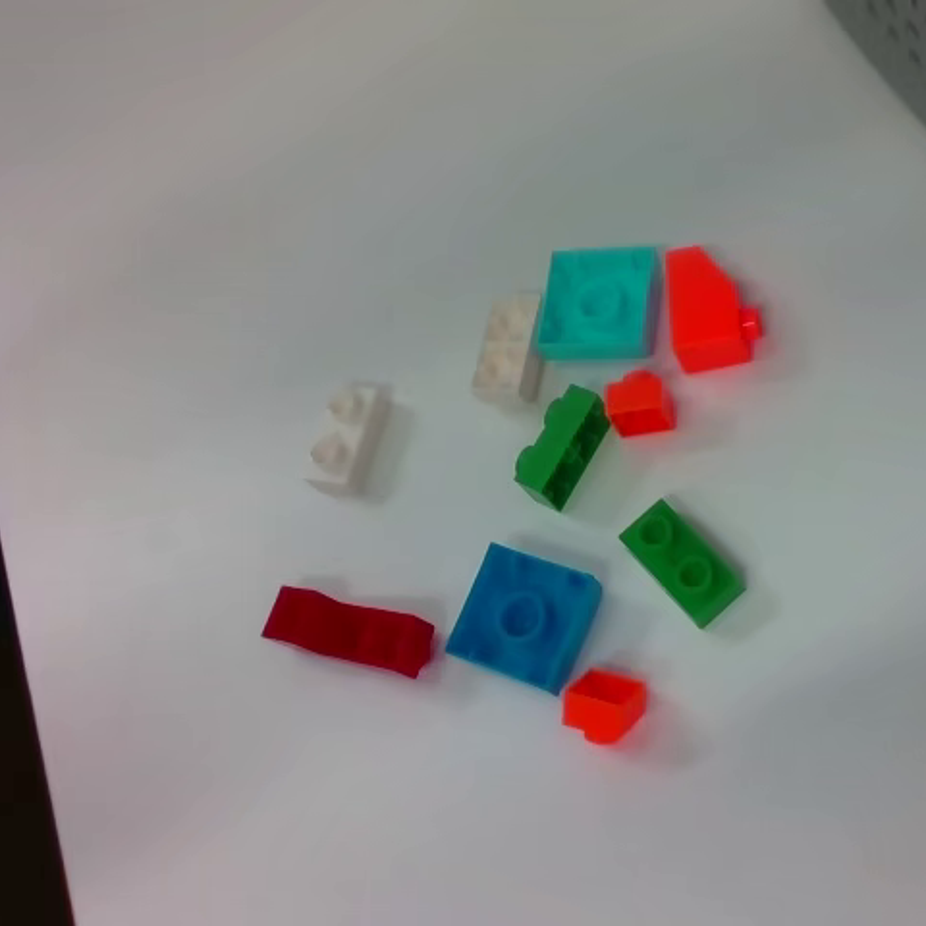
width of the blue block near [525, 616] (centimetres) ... 3.4
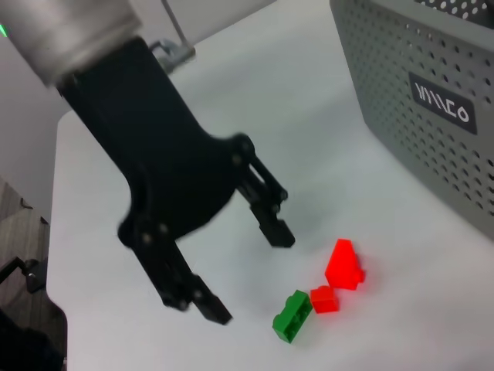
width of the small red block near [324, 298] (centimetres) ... 1.7
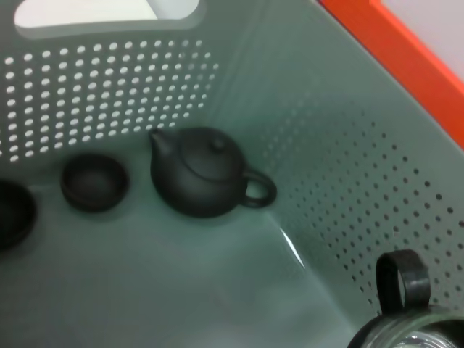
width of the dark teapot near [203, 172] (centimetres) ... 8.4
